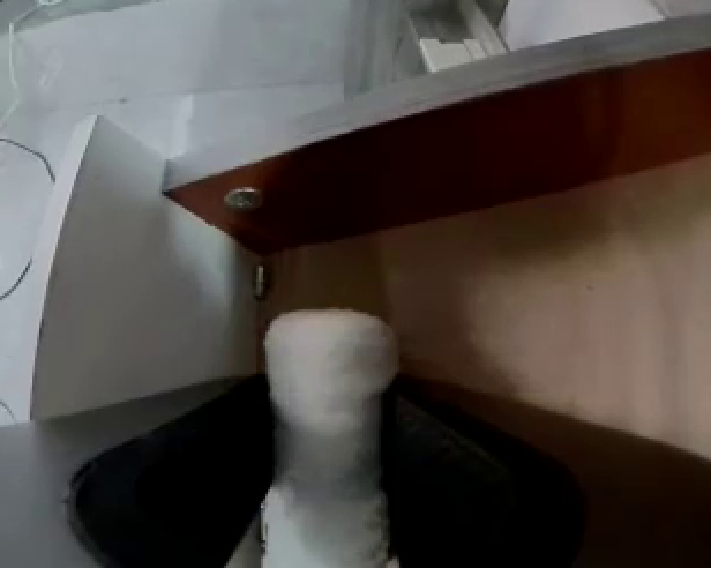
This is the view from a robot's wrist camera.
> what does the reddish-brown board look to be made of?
It looks like wood or a wood-effect board.
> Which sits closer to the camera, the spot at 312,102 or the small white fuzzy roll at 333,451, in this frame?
small white fuzzy roll at 333,451
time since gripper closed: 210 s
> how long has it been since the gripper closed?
210 s
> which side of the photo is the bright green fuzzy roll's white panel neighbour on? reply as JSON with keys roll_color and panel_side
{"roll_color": "white, not green", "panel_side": "left"}
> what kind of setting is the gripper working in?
It's indoors, up close to a piece of furniture with brown and pale panels.
